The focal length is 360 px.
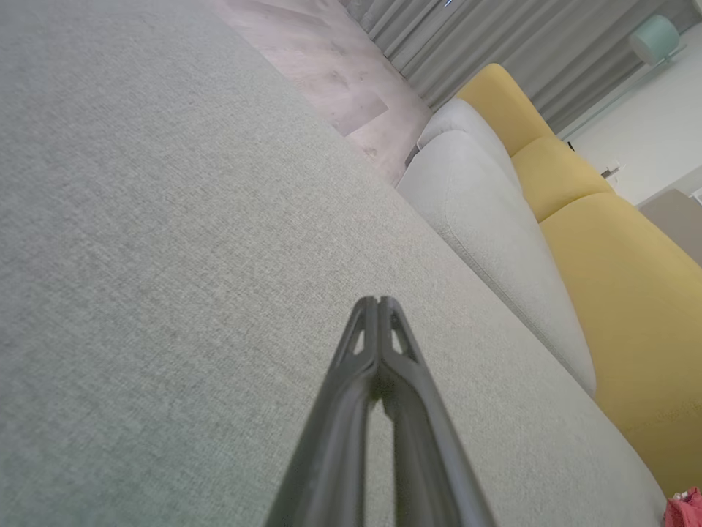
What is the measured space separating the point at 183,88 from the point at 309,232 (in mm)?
127

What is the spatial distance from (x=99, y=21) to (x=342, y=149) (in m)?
0.21

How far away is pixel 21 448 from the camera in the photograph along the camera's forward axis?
103 mm

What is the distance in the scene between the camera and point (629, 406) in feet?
2.27

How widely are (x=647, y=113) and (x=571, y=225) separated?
155.4 centimetres

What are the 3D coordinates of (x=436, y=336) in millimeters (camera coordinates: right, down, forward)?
(65, 56, 268)

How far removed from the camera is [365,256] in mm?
265

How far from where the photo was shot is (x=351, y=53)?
237.5 cm

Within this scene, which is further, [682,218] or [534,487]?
[682,218]

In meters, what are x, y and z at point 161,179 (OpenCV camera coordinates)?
(-0.095, -0.042, 0.186)

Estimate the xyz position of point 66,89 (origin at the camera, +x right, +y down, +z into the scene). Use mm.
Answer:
(-140, -86, 182)

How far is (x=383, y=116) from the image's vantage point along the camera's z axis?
2030 mm

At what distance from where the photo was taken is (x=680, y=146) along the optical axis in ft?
5.45

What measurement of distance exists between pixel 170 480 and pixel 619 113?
3327 millimetres

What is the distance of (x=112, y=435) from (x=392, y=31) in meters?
3.73

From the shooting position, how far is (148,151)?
7.56 inches

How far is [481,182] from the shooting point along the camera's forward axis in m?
0.93

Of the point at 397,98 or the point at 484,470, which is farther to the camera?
the point at 397,98

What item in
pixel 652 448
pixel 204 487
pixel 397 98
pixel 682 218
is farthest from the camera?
pixel 397 98

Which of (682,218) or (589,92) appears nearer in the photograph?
(682,218)

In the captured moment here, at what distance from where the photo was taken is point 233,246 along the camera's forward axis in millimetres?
190

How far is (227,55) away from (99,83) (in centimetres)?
15.7

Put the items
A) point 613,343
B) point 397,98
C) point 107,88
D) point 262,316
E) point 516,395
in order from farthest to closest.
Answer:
point 397,98 → point 613,343 → point 516,395 → point 107,88 → point 262,316
